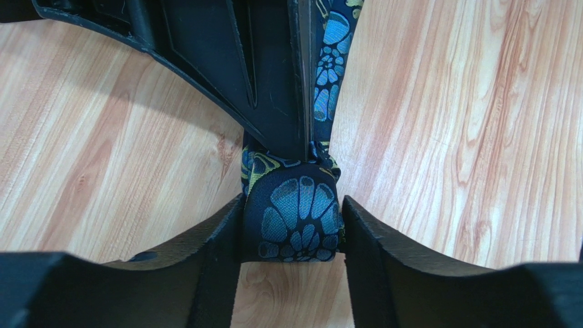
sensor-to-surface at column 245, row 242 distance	0.117 m
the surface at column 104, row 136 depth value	0.156 m
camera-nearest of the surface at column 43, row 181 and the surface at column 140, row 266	the surface at column 140, row 266
